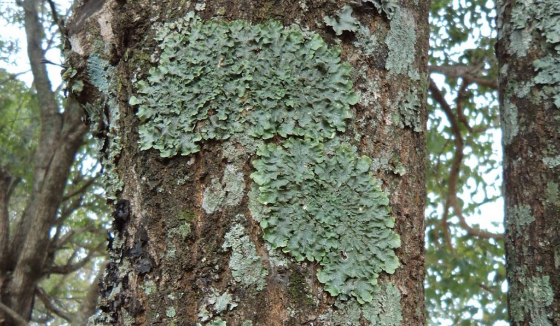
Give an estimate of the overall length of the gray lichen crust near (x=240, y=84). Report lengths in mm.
160 millimetres

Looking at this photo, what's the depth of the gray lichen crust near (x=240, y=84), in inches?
23.6 inches

